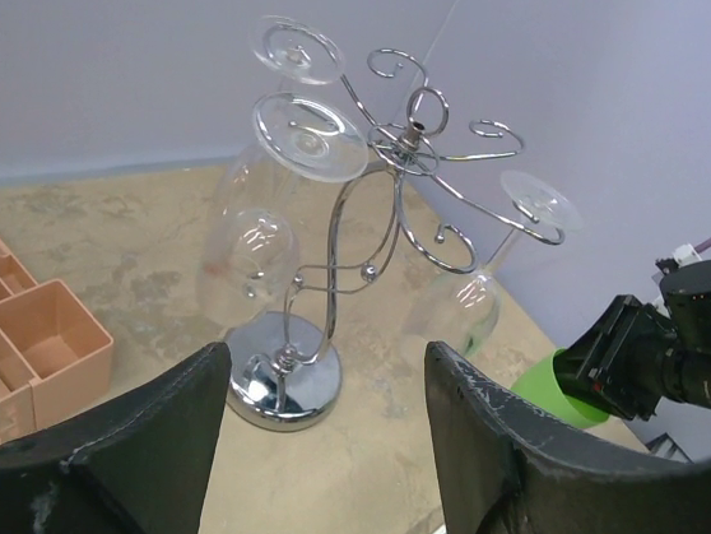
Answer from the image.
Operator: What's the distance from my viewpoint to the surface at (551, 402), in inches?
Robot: 19.3 in.
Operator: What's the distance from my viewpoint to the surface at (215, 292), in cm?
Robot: 36.1 cm.
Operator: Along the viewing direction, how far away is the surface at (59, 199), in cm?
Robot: 60.5 cm.
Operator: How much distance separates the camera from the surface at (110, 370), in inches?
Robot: 17.7 in.
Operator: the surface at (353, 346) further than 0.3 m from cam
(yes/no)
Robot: Yes.
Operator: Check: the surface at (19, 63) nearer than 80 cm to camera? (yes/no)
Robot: Yes.
